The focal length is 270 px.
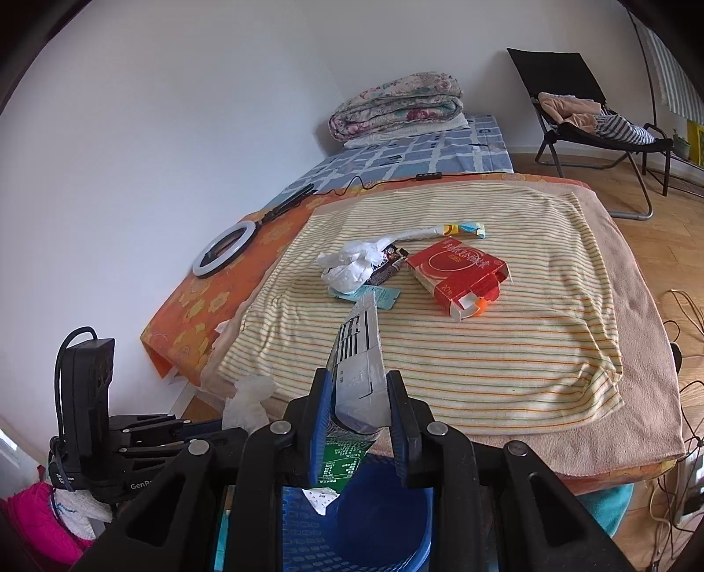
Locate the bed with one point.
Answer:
(625, 280)

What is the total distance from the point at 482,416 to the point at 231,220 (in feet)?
3.547

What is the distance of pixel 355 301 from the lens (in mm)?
367

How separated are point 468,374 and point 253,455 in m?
0.235

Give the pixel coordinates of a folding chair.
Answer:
(556, 75)

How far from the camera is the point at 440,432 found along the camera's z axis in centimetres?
7.4

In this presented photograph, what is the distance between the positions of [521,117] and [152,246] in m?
2.067

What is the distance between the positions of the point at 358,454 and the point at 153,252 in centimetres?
93.0

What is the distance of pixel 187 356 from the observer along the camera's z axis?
47.0cm

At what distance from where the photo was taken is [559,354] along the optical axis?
0.216m

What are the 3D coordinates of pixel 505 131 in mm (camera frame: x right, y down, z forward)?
(996, -1148, 1302)

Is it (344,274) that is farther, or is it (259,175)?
(259,175)

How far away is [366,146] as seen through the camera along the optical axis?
1309 mm

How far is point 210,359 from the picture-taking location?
16.18 inches

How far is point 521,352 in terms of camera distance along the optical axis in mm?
236

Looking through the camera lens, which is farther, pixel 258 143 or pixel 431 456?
pixel 258 143

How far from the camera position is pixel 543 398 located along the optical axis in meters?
0.195

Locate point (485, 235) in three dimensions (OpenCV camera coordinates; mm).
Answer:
(202, -109, 374)

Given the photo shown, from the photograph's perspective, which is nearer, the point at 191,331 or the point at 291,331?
the point at 291,331

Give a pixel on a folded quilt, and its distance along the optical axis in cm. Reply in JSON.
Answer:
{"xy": [396, 105], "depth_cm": 109.6}
